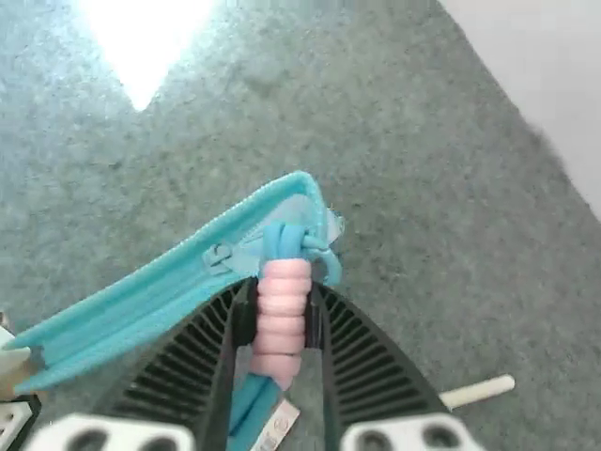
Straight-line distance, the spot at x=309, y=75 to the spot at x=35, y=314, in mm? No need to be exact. It's about 309 mm.
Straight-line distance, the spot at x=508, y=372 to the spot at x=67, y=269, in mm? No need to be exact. It's about 367 mm.
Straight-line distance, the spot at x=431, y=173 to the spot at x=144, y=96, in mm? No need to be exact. It's about 273 mm.
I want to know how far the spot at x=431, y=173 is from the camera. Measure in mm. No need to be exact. Close to 412 mm.
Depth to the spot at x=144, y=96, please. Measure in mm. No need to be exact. It's roughly 370 mm from the lens.
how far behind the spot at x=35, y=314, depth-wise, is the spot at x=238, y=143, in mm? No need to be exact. The spot at x=238, y=143 is farther by 67 mm.
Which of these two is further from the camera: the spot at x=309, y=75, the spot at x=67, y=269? My answer is the spot at x=309, y=75.
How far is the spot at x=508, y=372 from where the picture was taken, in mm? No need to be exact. 363 mm from the camera.
